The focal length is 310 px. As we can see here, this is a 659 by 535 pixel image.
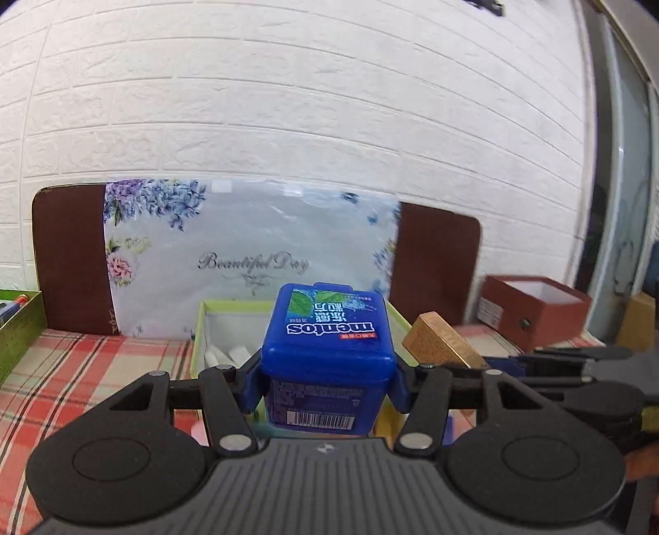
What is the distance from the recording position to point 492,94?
1.661ft

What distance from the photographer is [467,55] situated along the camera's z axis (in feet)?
1.519

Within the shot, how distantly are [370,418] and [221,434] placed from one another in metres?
0.081

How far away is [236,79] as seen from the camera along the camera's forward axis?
0.386m

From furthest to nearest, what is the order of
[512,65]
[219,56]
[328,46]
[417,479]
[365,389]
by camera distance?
[512,65] → [328,46] → [219,56] → [365,389] → [417,479]

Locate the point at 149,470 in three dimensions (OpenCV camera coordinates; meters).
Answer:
(-0.035, 0.038, 0.045)

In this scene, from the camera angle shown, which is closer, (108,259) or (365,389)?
(365,389)

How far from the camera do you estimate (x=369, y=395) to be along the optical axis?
0.117 m

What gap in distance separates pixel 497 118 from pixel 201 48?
60.0cm

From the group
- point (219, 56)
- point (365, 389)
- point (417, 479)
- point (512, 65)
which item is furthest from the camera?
point (512, 65)

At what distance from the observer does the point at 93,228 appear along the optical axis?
0.372m

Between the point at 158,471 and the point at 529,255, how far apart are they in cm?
85.6

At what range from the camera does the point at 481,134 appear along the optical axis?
52.9 cm

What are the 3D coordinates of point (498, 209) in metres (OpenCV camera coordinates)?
(0.392, -0.157, 0.600)

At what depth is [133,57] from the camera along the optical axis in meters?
0.318

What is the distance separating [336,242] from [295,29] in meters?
0.375

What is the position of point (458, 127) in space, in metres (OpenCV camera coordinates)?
(0.264, -0.300, 0.512)

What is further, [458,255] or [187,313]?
[458,255]

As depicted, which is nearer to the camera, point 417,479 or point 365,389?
point 417,479

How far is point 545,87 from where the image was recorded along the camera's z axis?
1.760 feet

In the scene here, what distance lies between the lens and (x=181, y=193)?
401 mm

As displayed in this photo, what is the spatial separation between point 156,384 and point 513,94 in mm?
809

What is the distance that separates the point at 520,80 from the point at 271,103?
1.989 feet
